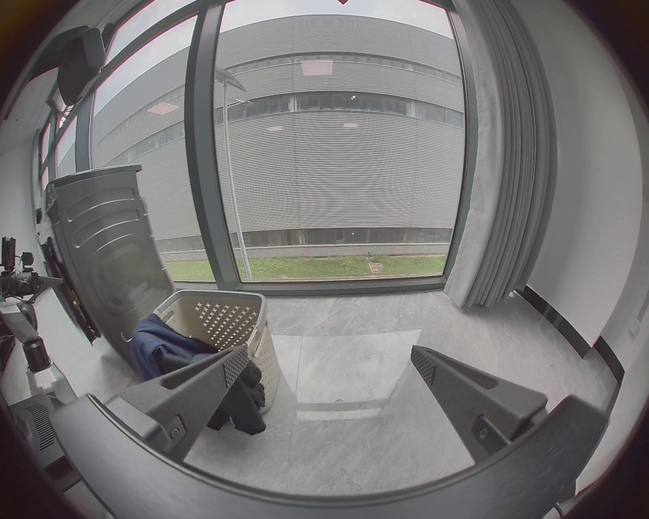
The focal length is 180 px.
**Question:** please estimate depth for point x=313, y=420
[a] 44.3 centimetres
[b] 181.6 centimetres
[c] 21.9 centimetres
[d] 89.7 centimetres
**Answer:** [a] 44.3 centimetres

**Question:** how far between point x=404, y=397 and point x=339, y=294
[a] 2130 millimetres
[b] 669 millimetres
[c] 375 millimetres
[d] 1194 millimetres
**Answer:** [b] 669 millimetres

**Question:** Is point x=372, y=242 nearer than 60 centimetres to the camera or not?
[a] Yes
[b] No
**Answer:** [b] No

